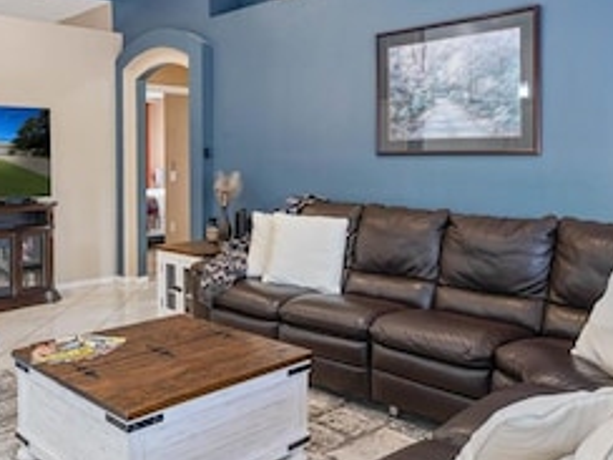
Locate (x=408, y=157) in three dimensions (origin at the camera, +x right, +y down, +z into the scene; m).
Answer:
(0.66, -0.52, 4.22)

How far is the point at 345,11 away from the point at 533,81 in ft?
4.86

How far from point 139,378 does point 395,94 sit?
2.69 metres

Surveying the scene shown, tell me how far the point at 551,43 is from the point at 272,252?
2045mm

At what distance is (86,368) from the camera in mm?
2429

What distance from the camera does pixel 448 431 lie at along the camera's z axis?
7.06 ft

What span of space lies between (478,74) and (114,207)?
4154mm

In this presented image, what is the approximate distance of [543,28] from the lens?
355 cm

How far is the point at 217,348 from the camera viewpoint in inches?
107

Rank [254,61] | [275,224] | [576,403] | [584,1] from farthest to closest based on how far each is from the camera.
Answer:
1. [254,61]
2. [275,224]
3. [584,1]
4. [576,403]

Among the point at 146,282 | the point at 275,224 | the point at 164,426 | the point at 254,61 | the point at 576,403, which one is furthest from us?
the point at 146,282

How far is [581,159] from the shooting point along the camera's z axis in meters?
3.54

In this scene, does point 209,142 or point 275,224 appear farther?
point 209,142

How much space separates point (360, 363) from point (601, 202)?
5.18ft

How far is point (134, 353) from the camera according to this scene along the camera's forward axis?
262 centimetres

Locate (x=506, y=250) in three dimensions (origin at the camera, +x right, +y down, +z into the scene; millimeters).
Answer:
(1014, 76, 3365)

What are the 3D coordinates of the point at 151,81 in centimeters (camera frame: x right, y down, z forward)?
(-209, -200, 782)

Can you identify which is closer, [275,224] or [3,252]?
[275,224]

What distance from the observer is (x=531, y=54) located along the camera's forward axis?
3.61 m

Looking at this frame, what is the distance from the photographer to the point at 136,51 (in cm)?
602

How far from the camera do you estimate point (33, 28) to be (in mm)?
5628

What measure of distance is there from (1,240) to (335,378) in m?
3.46
